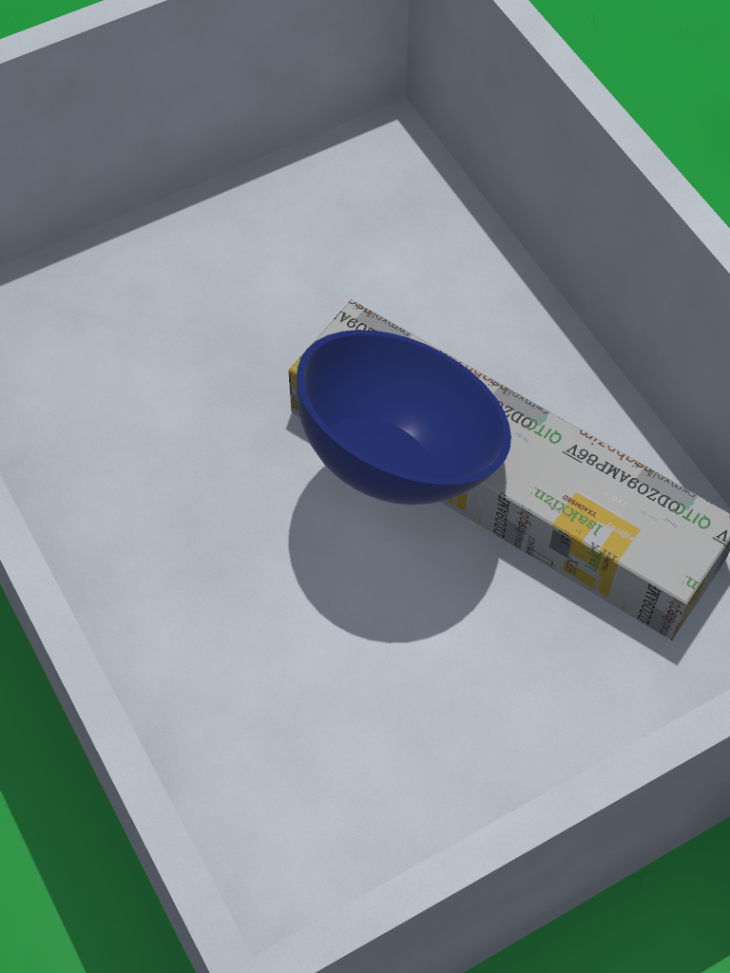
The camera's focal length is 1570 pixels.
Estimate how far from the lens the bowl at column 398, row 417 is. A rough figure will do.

Maybe 65 cm.

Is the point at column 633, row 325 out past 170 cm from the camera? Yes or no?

no

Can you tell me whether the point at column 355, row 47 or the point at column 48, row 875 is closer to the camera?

The point at column 48, row 875 is closer.

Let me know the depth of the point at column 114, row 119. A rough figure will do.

Approximately 71 cm.

